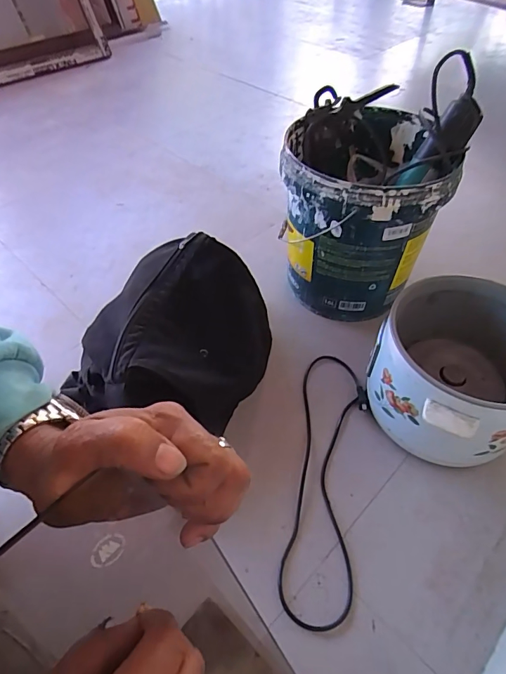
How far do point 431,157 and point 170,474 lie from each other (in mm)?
659

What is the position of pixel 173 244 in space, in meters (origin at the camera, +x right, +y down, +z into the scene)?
(-0.141, -0.165, 0.752)

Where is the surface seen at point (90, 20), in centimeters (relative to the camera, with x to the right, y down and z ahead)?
(-68.5, -133.7, 177.8)

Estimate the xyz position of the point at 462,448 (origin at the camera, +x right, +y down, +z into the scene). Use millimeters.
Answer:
(302, 162, 610)

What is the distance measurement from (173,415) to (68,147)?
1463 millimetres

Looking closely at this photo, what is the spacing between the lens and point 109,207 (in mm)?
1165

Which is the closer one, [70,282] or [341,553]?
[341,553]

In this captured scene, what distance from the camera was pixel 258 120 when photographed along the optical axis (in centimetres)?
143.3

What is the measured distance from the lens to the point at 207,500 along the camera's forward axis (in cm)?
23.9

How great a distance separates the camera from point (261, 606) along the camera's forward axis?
0.55 metres

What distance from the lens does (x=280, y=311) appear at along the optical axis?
89.3 centimetres

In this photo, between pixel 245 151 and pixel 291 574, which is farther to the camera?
pixel 245 151

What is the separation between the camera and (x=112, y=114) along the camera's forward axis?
5.081 feet

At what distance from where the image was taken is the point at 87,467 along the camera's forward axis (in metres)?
0.21

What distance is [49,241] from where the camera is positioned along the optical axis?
3.504 ft

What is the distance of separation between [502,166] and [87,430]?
4.592 ft

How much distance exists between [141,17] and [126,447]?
8.025 feet

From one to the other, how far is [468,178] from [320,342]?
688 millimetres

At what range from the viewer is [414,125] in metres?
0.78

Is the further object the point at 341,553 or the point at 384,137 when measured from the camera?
the point at 384,137

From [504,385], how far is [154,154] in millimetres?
1175

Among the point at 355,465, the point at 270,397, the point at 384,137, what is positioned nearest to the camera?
the point at 355,465

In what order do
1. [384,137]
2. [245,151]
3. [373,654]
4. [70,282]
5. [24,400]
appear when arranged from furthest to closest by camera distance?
[245,151] > [70,282] > [384,137] > [373,654] > [24,400]
